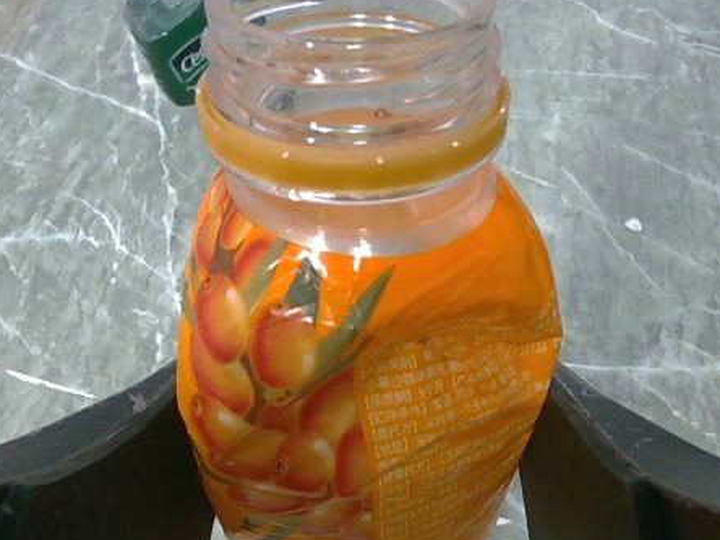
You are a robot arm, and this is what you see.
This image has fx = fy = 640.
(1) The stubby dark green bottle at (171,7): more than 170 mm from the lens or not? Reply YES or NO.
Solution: YES
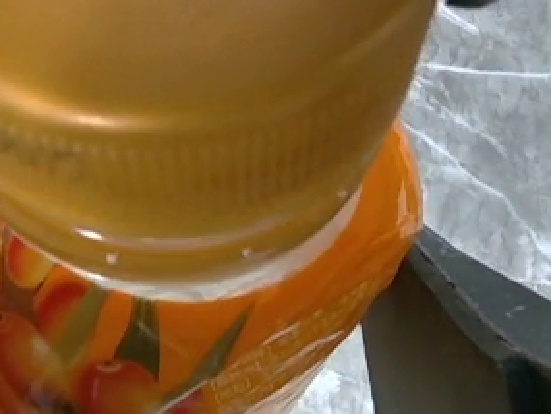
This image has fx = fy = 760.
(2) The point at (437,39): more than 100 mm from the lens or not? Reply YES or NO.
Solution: YES
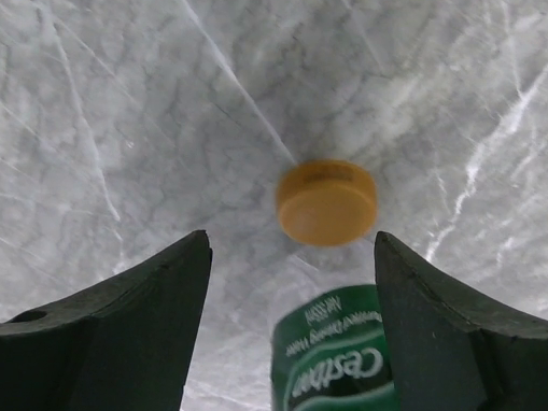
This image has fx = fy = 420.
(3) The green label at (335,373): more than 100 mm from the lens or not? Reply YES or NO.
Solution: YES
